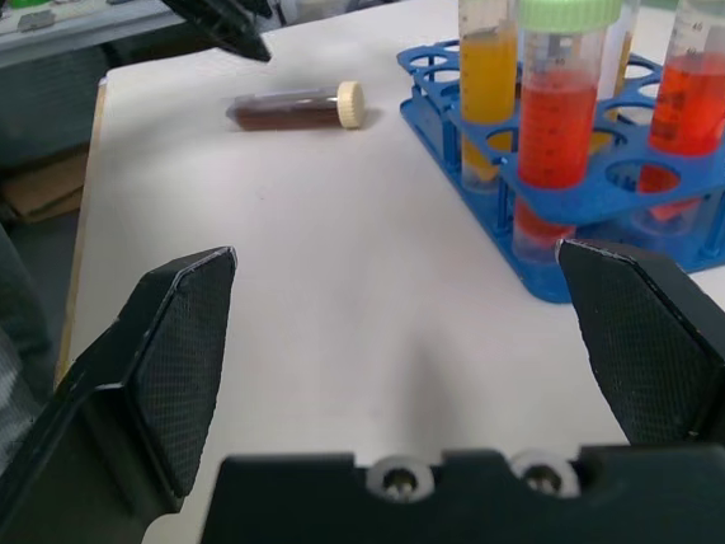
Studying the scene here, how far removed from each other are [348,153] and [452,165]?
7.9 centimetres

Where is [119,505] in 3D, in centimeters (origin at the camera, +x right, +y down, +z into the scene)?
(-3.1, 3.0, 6.4)

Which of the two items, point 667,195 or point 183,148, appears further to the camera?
point 183,148

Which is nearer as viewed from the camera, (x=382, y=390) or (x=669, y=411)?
(x=669, y=411)

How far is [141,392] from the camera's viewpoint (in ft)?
0.20

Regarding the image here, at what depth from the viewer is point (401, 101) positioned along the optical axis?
0.40m

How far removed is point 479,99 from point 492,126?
0.01m

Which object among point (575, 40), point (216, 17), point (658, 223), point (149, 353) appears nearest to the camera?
point (149, 353)

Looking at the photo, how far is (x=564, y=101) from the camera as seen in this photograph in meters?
0.18

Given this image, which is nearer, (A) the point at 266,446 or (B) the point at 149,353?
(B) the point at 149,353

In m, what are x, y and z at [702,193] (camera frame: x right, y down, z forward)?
(0.132, -0.030, 0.195)

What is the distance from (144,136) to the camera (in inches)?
16.38

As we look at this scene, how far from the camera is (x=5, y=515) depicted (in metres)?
0.05

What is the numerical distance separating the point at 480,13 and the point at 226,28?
0.611ft

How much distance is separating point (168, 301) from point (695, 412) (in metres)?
0.07

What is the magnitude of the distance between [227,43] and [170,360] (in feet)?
1.09

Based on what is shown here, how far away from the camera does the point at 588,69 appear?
0.572 ft

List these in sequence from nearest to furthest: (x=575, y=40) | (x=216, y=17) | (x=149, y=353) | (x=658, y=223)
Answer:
(x=149, y=353) → (x=575, y=40) → (x=658, y=223) → (x=216, y=17)

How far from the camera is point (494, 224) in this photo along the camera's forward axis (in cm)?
25.0

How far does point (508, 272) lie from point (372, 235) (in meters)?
0.07

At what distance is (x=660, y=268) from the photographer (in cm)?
7.8

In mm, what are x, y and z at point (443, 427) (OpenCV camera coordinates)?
(28, 53, 175)

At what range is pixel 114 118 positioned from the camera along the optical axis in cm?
46.4
